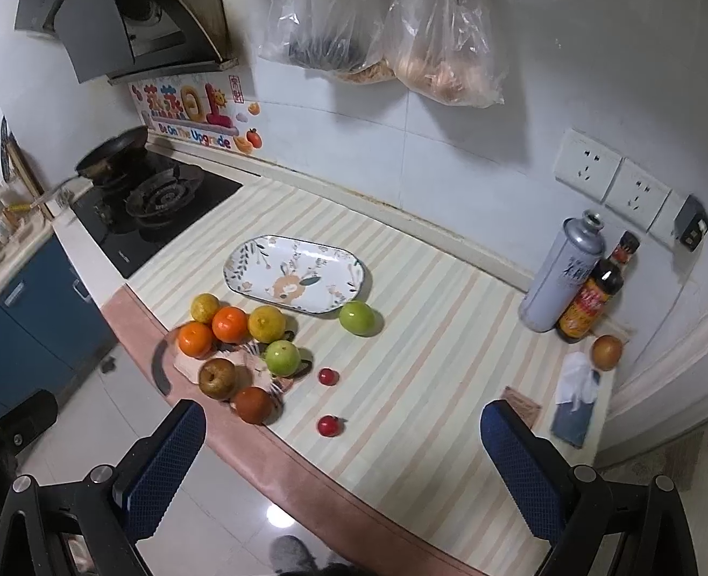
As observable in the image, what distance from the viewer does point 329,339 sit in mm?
548

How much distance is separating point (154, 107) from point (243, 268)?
0.905 meters

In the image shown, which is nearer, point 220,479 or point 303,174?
point 303,174

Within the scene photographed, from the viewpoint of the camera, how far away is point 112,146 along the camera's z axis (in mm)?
946

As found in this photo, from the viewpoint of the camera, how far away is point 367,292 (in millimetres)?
608

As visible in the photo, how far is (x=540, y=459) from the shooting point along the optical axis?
0.244 feet

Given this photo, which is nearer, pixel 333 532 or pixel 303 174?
pixel 333 532

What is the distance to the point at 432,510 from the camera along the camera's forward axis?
0.371 metres

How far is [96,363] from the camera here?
1.302 meters

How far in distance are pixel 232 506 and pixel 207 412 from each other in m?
0.820

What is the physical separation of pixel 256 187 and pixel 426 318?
0.566 meters

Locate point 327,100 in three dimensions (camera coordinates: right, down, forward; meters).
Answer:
(-0.048, -0.372, 0.584)

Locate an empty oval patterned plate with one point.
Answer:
(297, 274)

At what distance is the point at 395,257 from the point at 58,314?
1.421m

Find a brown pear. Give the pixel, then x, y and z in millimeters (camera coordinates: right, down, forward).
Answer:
(217, 378), at (-200, 131, 448)

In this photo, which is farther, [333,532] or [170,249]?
[170,249]

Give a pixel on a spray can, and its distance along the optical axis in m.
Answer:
(560, 275), 0.440 m

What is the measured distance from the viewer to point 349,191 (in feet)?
2.399

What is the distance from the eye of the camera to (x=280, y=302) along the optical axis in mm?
582

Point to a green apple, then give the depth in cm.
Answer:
(283, 357), 47.6 cm

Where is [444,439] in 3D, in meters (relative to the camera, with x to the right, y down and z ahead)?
(0.133, 0.219, 0.438)
